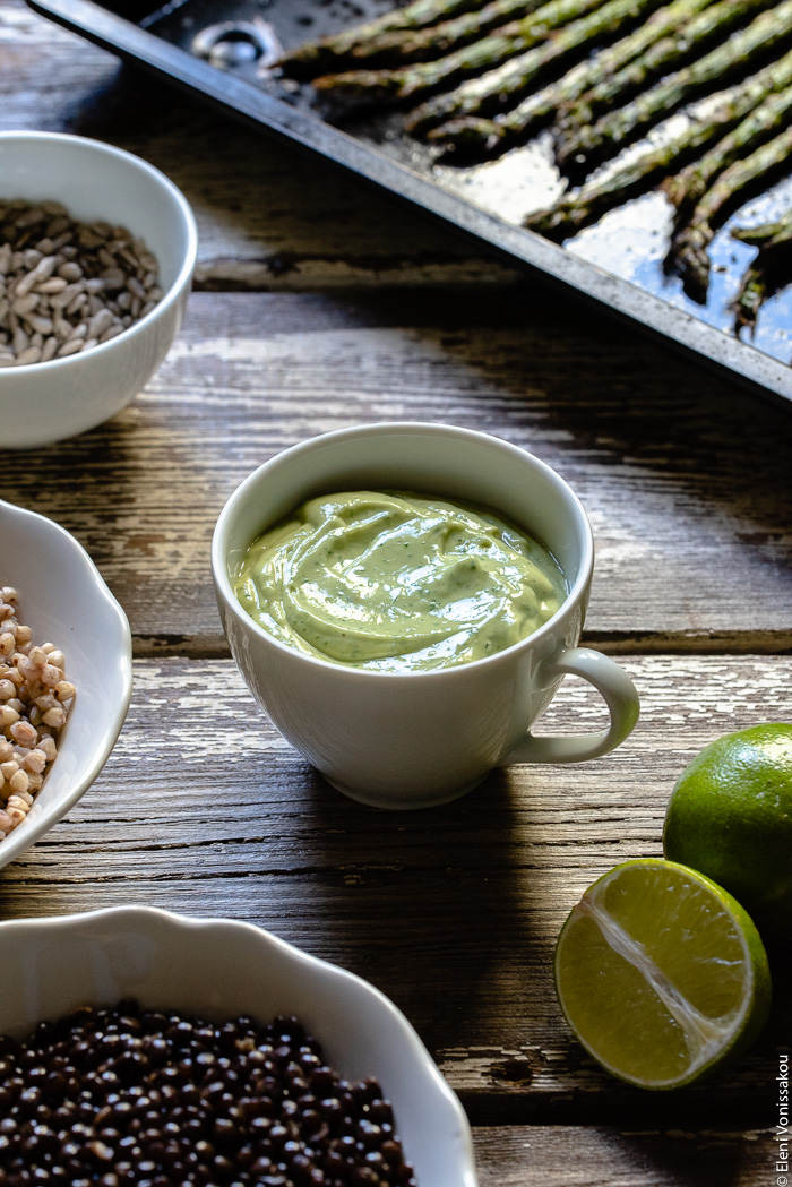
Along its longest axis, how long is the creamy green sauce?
3.1 in.

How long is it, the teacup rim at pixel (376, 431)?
3.6 in.

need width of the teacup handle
0.9 in.

